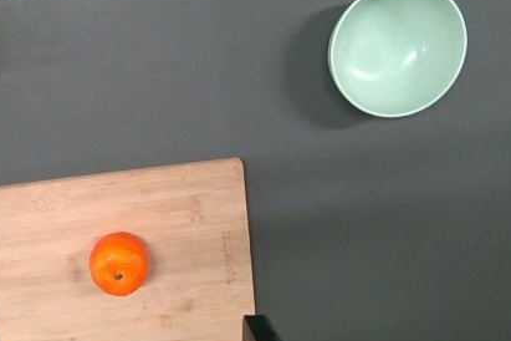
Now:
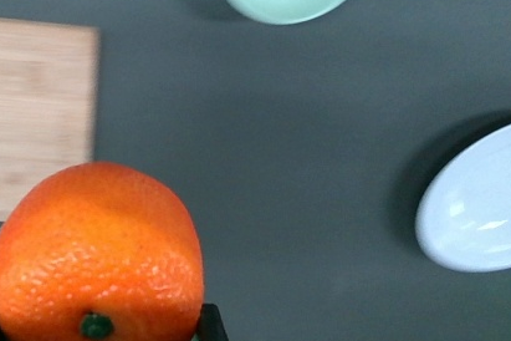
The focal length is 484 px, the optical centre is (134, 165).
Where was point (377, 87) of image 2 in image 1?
[503, 152]
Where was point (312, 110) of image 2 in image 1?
[448, 186]
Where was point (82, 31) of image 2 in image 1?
[230, 162]
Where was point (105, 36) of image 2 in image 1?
[246, 163]
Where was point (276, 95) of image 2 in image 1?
[409, 179]
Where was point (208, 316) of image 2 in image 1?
on the gripper
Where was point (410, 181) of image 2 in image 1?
out of view
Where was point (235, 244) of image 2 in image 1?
[411, 335]
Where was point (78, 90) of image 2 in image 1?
[234, 211]
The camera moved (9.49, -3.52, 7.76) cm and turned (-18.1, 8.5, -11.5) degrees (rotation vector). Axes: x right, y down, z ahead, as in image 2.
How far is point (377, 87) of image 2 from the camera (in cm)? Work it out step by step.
Same point in image 1: (503, 152)
Lens distortion: too large to triangulate
Estimated depth ≈ 51.1 cm
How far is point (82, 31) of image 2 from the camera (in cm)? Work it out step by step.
Same point in image 1: (230, 162)
Lens distortion: small
Without the rotation = (230, 162) rotated by (18.1, -8.5, 11.5) degrees = (174, 19)
Shift in x = 174 − 82 = 92 px
Pixels from centre = 174 − 134 = 40 px
Depth = (focal length × move right − pixels from centre × move ahead) ÷ shift = (484 × 9.49 − 40 × 7.76) ÷ 92 = (4593.16 − 310.4) ÷ 92 = 4282.76 ÷ 92 = 46.6 cm
